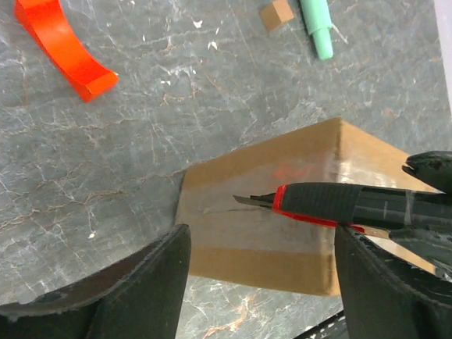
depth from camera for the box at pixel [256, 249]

8.0 in

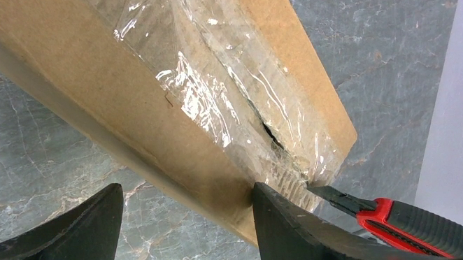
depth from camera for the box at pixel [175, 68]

4.2 in

